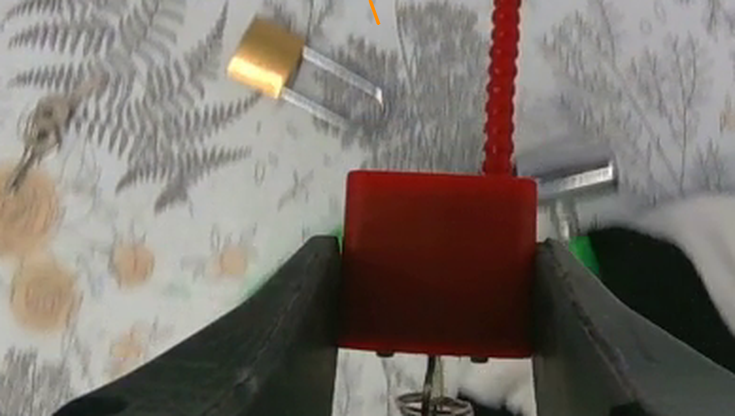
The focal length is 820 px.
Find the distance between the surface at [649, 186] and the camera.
0.379 metres.
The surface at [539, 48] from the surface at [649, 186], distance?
0.084 metres.
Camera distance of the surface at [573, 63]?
0.380 metres.
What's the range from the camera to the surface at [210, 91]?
0.375 metres.
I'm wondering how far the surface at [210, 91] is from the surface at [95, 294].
0.102 metres.
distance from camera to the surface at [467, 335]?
0.135 metres.
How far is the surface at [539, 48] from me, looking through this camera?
0.379 metres.
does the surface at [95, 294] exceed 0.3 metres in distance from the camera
Yes.
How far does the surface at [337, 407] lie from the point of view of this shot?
0.372 metres.
